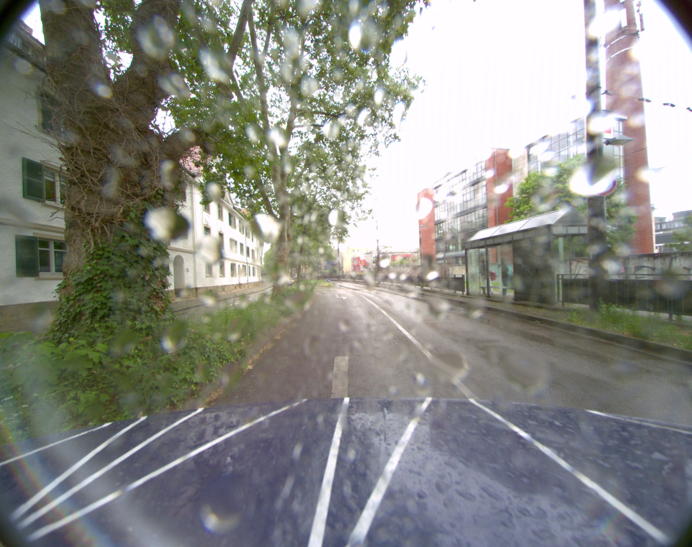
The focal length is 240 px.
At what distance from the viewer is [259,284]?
45.3 meters

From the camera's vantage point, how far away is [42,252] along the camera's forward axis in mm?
9702

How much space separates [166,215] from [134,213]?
0.48m

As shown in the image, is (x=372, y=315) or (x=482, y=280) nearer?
(x=372, y=315)

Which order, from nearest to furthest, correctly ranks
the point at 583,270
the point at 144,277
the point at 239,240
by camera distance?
the point at 144,277 < the point at 583,270 < the point at 239,240

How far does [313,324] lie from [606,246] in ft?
97.4

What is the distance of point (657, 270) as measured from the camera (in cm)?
1175

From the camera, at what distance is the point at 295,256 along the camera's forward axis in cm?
2501

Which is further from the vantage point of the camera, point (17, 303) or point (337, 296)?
point (337, 296)

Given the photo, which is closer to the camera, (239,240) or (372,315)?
(372,315)

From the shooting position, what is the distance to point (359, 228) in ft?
63.7

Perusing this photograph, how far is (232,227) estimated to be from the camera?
1161 inches

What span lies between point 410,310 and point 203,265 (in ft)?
61.7

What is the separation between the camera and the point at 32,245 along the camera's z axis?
920 centimetres

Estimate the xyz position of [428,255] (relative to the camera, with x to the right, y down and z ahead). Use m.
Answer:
(16.14, -4.22, 48.63)

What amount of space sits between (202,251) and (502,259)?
2198 centimetres

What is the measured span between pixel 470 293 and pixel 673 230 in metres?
43.4

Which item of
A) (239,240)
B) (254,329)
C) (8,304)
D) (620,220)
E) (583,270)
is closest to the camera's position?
(254,329)

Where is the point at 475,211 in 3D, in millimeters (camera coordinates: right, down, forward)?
(19629, -9814, 37185)

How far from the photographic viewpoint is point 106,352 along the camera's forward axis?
8.78 feet

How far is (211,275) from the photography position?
74.9 feet

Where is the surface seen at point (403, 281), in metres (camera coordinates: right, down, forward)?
(4.88, 0.46, 21.06)

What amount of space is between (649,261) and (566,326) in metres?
11.3
